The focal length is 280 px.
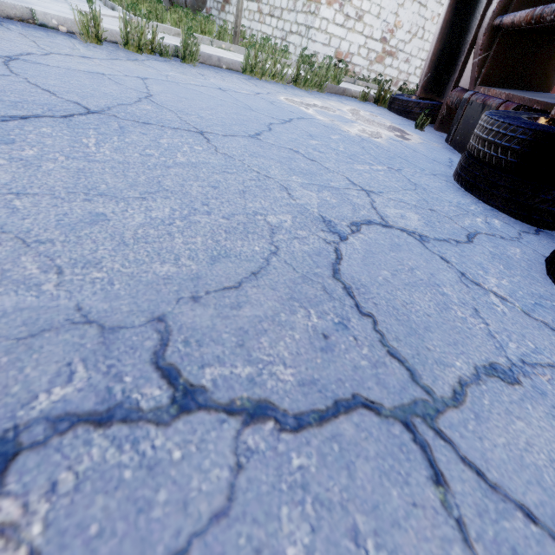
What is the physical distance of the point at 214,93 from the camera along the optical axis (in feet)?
9.28

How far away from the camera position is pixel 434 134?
15.5ft

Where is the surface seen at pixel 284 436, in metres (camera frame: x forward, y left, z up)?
(0.57, -0.02, -0.33)

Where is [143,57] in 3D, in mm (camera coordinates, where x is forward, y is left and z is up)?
(3305, 1596, 2618)

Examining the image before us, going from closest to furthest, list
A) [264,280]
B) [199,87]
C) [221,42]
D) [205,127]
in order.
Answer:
[264,280], [205,127], [199,87], [221,42]

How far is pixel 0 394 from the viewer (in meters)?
0.50

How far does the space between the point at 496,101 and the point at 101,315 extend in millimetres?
4561

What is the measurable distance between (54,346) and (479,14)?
6635 mm

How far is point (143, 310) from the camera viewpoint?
71 cm

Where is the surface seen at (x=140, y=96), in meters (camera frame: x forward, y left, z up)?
(2.09, 1.04, 1.36)

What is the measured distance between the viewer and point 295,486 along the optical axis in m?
0.51

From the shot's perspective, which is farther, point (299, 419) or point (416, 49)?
point (416, 49)

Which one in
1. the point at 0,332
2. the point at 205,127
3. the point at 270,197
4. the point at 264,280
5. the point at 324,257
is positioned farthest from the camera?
the point at 205,127

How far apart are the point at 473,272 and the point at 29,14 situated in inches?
196

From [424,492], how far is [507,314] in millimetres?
897

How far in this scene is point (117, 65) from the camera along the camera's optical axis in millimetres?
2666

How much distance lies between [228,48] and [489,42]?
5.59 metres

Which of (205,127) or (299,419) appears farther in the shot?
(205,127)

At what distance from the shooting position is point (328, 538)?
0.47 meters

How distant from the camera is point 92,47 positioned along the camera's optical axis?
301cm

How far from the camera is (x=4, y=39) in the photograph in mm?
2342

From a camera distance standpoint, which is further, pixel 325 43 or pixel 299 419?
pixel 325 43

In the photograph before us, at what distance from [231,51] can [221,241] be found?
7.94 m
